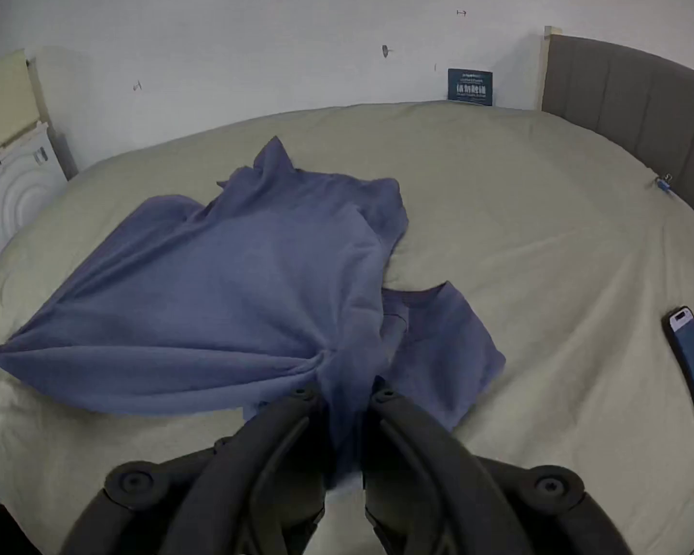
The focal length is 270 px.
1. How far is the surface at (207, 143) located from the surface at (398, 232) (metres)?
0.677m
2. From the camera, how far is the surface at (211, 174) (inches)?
17.9in
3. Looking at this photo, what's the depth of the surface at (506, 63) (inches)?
25.9in
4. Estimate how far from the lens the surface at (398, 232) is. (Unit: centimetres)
26.9cm
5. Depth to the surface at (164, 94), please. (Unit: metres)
0.734m
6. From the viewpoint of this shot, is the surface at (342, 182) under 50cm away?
yes
